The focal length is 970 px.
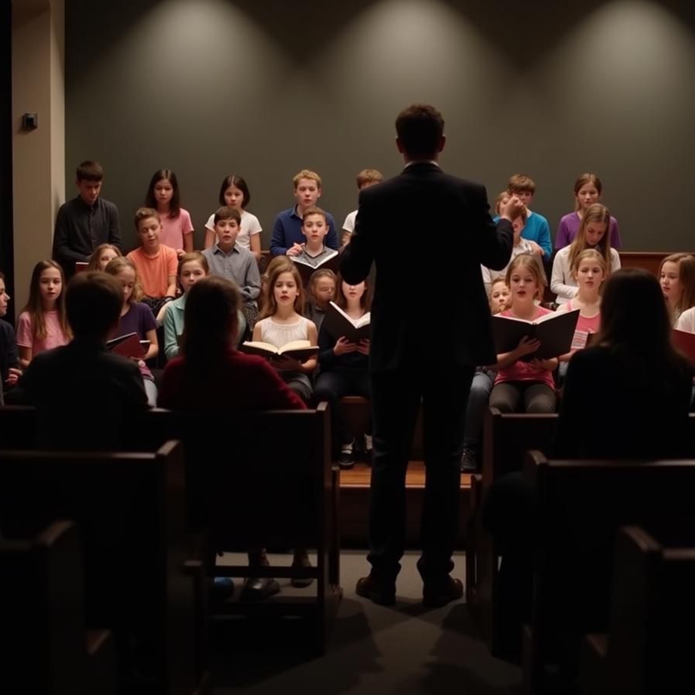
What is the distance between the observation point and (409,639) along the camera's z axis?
3.03 meters

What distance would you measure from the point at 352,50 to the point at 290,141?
874mm

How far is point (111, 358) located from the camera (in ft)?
8.67

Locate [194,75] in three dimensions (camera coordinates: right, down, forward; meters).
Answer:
(-1.22, -2.18, 7.80)

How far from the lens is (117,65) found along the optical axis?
304 inches

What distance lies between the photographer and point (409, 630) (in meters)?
3.11

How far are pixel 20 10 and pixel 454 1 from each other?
10.9 feet

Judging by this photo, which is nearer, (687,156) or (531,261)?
(531,261)

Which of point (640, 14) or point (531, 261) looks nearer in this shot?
point (531, 261)

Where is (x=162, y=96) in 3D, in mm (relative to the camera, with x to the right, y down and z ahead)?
(-1481, -2011, 7798)

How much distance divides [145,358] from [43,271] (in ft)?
2.27

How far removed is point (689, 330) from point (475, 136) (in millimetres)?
3568

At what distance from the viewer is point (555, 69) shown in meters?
7.84

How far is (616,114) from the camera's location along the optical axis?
790cm

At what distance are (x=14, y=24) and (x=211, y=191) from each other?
1.88m

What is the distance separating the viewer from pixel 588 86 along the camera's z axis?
787 centimetres

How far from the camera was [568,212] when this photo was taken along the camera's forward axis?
26.0ft

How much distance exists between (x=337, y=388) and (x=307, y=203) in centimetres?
260

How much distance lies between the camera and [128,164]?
7.80 meters

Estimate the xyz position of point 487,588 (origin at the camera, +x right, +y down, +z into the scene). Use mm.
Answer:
(428, 736, 2959)

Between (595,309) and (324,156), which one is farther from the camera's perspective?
(324,156)
